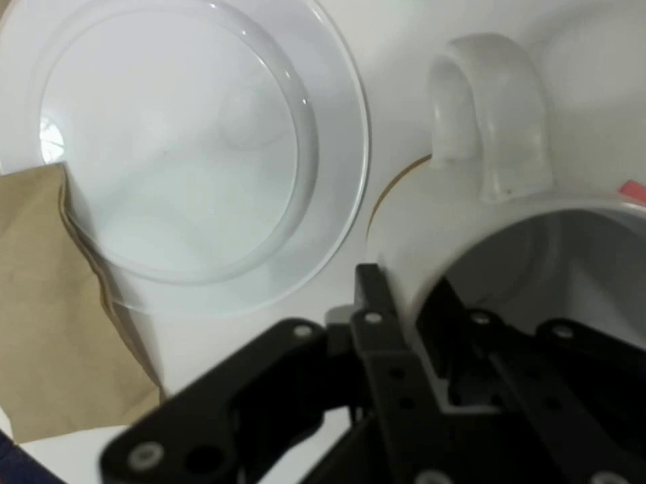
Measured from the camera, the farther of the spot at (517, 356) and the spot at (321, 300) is the spot at (321, 300).
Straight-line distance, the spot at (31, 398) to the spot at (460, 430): 28.9 centimeters.
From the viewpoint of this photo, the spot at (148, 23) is 21.2 centimeters away.
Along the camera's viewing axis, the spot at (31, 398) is 29.0 centimeters out.
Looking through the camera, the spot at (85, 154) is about 23.1 centimeters away.
